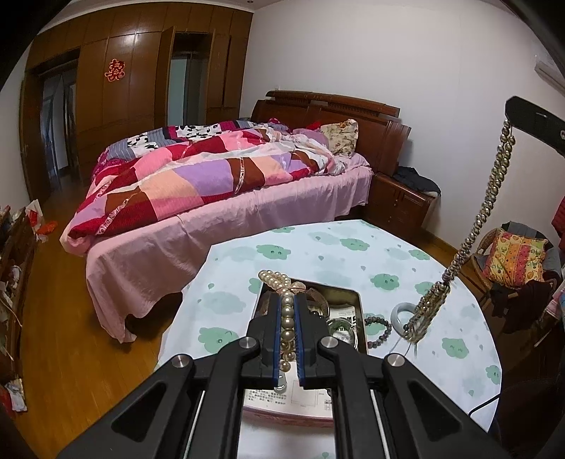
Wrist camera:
Find the distance between the booklet at <289, 402> and point <243, 231>. (Unit: millimetres)

roughly 810mm

What's the z-distance of point <304, 89> from the camera (millimetres)?

roughly 2136mm

Is the booklet at <289, 402> in front of the bed at <218, 183>, as seen from the camera? True or false?

true

Need depth of the table at <317, 247> from the camera. (Unit: millimetres)

roughly 457mm

Camera-to-point <257, 253> range (millimetres)?

roughly 416mm

Report the depth value at point <243, 231>. (Unit: millimetres)

roughly 952mm

I want to know how far point <350, 139> is from the camera. (Unit: millimetres)

roughly 1642mm

Compute the depth of point <110, 245> in camera coordinates. (Unit: millimetres)

roughly 576mm

